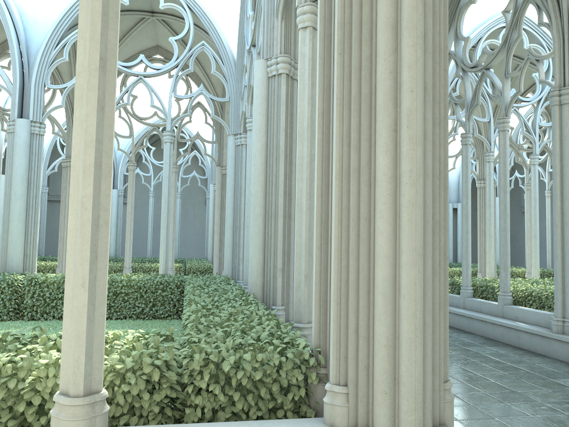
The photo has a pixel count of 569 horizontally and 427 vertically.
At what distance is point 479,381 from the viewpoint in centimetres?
591

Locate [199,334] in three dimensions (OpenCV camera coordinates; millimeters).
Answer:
(-670, 949, 3868)

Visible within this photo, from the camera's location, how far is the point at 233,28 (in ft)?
40.8

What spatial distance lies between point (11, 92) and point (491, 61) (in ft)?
32.3

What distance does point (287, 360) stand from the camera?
3318 mm

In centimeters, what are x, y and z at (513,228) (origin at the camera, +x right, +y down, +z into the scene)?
(1319, 88, 2843)

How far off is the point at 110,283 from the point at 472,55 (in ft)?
41.6

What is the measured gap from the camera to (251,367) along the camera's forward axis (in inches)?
121

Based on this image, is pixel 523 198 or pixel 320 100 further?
pixel 523 198

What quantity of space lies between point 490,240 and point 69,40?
1085cm

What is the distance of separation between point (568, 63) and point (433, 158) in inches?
246

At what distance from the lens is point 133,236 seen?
27269 millimetres

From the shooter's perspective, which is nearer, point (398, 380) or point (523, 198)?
point (398, 380)

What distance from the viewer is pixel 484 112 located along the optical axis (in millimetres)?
17077

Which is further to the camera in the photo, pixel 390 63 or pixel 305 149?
pixel 305 149

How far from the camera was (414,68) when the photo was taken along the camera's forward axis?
2.61 m

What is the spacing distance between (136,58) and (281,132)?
426 inches

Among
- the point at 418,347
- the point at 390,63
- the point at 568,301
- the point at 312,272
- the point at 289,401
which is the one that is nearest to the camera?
the point at 418,347

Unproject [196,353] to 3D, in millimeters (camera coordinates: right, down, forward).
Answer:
(-520, 834, 2928)

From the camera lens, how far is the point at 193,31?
1113 cm

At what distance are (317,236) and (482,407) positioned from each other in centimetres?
306

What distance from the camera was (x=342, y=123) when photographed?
9.22 ft

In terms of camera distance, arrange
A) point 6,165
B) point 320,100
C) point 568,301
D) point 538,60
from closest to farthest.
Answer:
point 320,100 → point 568,301 → point 538,60 → point 6,165
